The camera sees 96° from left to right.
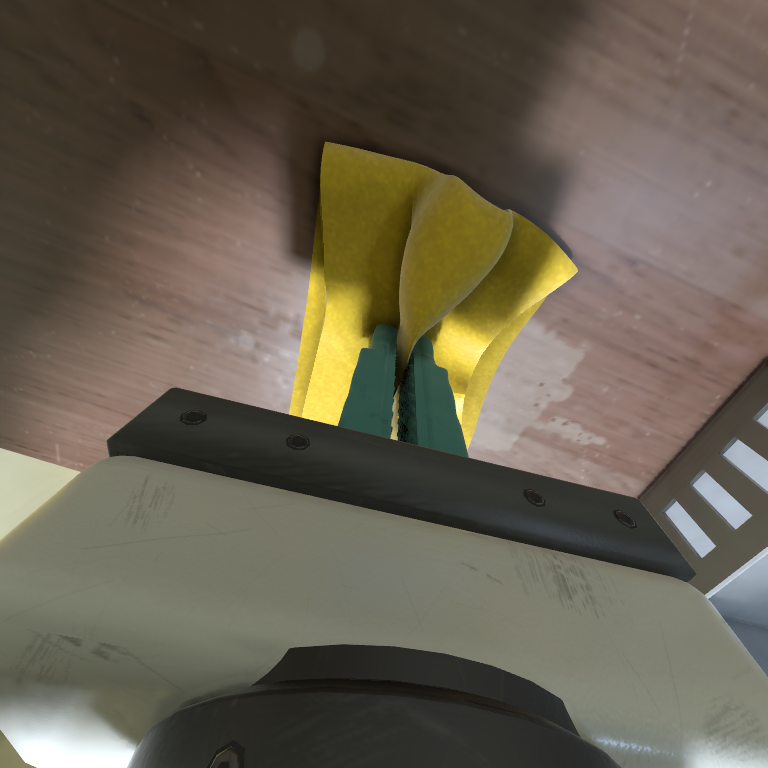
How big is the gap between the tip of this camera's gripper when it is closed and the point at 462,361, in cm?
3.5

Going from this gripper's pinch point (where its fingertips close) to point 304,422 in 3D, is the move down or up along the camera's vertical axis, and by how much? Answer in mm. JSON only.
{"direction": "down", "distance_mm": 27}

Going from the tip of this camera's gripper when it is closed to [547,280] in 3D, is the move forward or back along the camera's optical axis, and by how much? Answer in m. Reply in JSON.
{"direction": "back", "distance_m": 0.029}

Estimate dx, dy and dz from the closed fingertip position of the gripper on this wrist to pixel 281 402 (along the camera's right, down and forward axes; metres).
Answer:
(-0.070, 0.029, 0.023)

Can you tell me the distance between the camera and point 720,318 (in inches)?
6.79

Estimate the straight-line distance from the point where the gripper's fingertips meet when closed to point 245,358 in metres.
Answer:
0.087

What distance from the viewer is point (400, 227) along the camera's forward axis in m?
0.154

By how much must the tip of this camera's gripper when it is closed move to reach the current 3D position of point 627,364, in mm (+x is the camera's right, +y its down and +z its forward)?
(124, 8, 2)

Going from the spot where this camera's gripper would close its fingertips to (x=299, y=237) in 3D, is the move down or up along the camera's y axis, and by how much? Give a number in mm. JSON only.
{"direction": "up", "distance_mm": 51}

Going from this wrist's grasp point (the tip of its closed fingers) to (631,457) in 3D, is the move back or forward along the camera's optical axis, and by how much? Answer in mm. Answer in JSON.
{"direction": "forward", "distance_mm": 31}

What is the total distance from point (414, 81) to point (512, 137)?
0.147ft

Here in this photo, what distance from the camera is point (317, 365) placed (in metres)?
0.187

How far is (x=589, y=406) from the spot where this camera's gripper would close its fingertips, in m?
0.117

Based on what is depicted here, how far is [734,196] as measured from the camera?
0.485 ft

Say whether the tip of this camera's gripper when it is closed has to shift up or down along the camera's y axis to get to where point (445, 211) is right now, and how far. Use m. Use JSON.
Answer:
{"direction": "up", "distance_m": 0.045}

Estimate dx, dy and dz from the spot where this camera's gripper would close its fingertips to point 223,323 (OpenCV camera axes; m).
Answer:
(-0.095, -0.014, 0.001)

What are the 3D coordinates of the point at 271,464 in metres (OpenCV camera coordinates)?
(-0.020, 0.015, 0.062)

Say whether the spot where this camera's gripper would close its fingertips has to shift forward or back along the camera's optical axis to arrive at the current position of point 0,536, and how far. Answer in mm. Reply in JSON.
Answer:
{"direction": "forward", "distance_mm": 717}

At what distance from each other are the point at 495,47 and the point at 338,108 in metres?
0.063

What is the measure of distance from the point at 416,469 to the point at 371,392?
0.154ft
